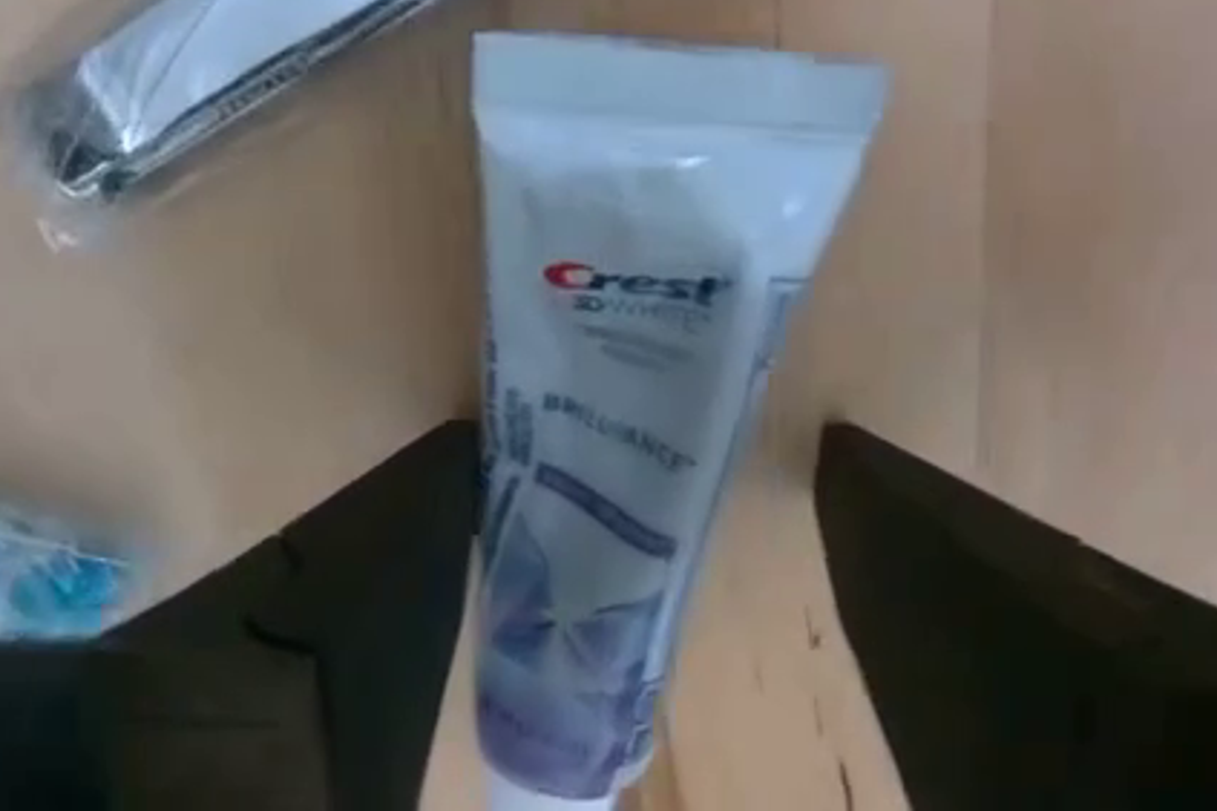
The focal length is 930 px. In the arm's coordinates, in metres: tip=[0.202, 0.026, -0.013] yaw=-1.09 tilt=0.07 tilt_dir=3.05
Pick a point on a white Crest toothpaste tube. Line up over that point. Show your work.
White Crest toothpaste tube: pixel (654, 409)
Going straight down, the gripper lands at: (665, 457)
Gap right in the image ≈ -0.004 m
Gap up in the image ≈ 0.019 m
Image right, in the arm's axes = (cos(yaw), sin(yaw)) = (cos(-1.09), sin(-1.09)) = (0.462, -0.887)
Image up, in the arm's axes = (-sin(yaw), cos(yaw)) = (0.887, 0.462)
Move = gap right × image right + gap up × image up = -0.004 × (0.462, -0.887) + 0.019 × (0.887, 0.462) = (0.015, 0.012) m
New position = tip + move = (0.202, 0.026) + (0.015, 0.012) = (0.217, 0.038) m
Length of the move = √(0.015² + 0.012²) = 0.019 m
Lined up to begin with (within 0.02 m)? 0.019 < 0.02, so yes
